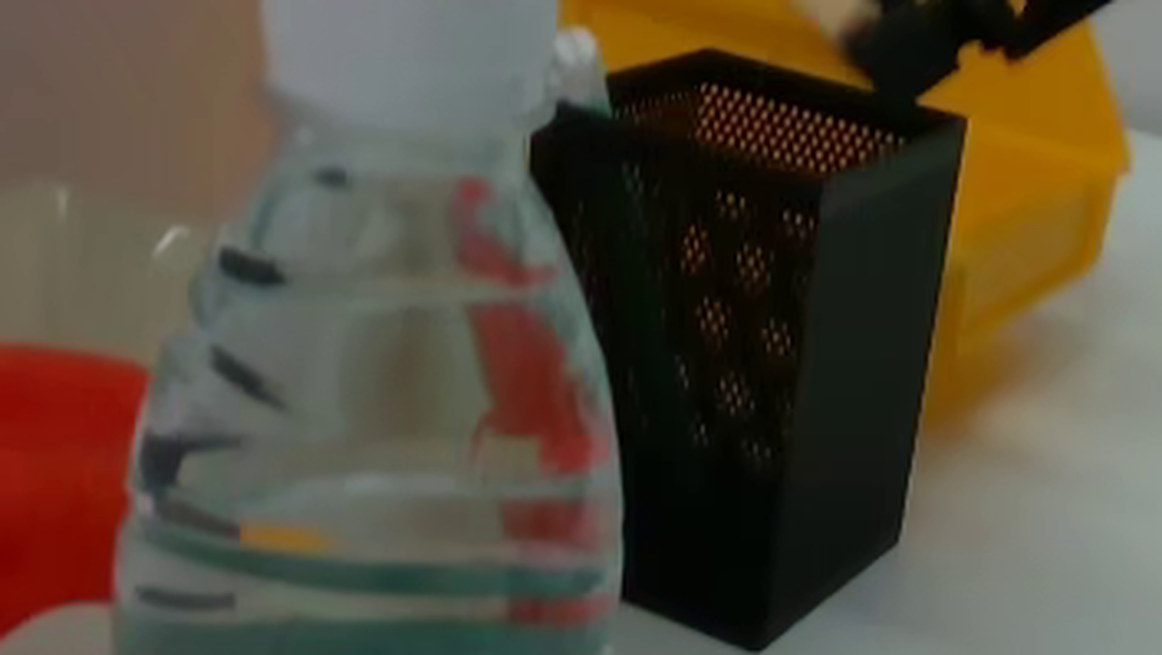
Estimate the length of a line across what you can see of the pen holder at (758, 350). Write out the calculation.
Actual size ~ 13.3 cm
Opposite edges: (674, 618), (762, 62)
Size in the image = sqrt((762 - 674)**2 + (618 - 62)**2) = 563 px
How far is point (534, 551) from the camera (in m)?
0.232
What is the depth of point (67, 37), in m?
0.520
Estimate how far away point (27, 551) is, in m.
0.349
